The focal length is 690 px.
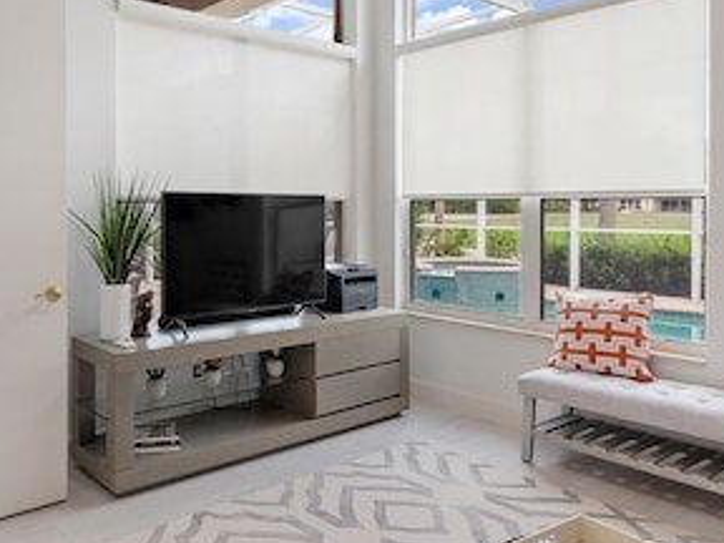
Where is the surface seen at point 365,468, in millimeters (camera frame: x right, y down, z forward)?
(-16, 873, 3248)

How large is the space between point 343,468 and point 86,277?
1476 millimetres

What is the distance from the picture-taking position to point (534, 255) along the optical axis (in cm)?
398

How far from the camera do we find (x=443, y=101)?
165 inches

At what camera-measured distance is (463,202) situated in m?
4.24

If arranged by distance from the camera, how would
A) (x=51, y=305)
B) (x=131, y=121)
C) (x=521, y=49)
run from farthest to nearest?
1. (x=521, y=49)
2. (x=131, y=121)
3. (x=51, y=305)

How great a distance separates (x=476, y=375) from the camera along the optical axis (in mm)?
4178

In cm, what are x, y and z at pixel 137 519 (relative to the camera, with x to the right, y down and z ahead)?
(-88, 94, 262)

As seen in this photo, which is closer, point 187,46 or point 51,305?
point 51,305

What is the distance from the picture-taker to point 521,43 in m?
3.84

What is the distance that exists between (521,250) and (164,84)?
7.04 ft

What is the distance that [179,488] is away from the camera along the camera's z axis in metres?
2.92

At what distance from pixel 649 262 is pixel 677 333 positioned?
0.35 m

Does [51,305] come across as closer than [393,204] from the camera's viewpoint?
Yes

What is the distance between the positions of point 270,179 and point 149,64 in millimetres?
985

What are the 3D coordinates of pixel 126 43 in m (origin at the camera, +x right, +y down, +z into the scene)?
(-1.18, -1.14, 3.20)

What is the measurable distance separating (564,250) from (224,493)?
7.15ft

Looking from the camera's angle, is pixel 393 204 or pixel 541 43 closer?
pixel 541 43

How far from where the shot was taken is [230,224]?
3315 millimetres

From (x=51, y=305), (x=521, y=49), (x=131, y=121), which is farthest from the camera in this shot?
(x=521, y=49)

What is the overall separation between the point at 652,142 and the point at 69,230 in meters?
2.76

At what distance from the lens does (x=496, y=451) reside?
3.61 m

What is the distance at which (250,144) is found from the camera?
3.82 meters
